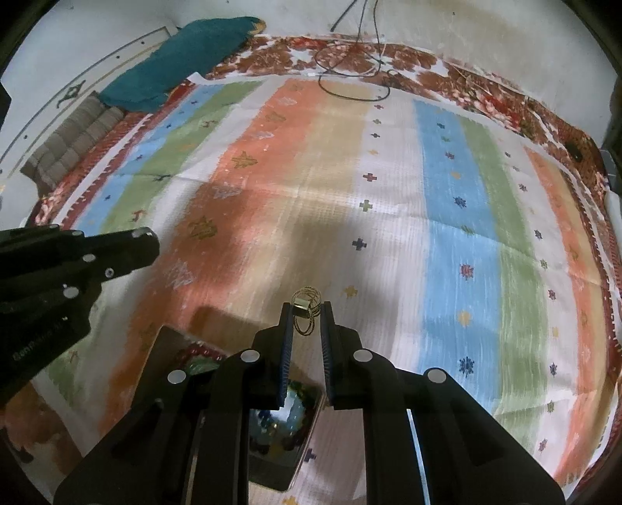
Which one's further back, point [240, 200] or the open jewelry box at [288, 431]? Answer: Point [240, 200]
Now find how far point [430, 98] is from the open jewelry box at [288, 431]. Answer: 728 mm
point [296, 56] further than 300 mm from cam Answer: Yes
